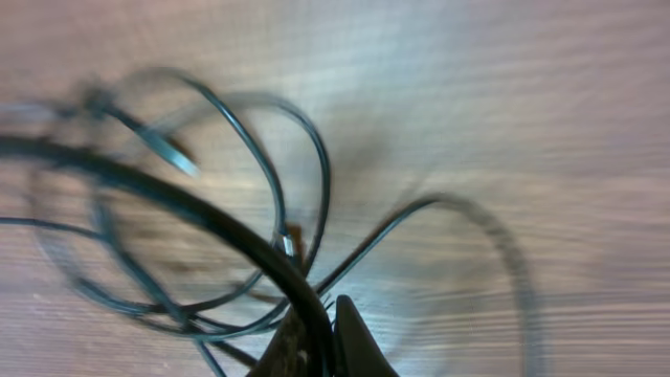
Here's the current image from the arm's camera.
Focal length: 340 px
From this vantage point, how far off is point [522, 271]?
A. 31.0 centimetres
B. 20.8 centimetres
Answer: B.
What distance separates point [182, 177] from point [642, 313]?
A. 59.0 centimetres
B. 29.7 centimetres
Answer: B.
Would point [642, 313] be more than 40 centimetres from the camera in this shot?
A. Yes
B. No
Answer: B.
I'm checking: point [297, 48] further than 11 centimetres from the camera?
A. No
B. Yes
Answer: B.
Checking: how far is point [182, 177] from my camera right now?
A. 21.3 centimetres
B. 45.3 centimetres
Answer: A.
What's the depth to point [243, 308]?
A. 46.4 centimetres
B. 10.9 centimetres
C. 5.2 centimetres
D. 22.5 centimetres
Answer: D.
From the camera, how far is point [418, 154]?
A. 20.1 centimetres
B. 11.7 centimetres
Answer: A.
Checking: how far is point [397, 86] from my camera right now?
A. 32.2 centimetres
B. 11.9 centimetres
C. 19.6 centimetres
D. 53.0 centimetres
Answer: C.
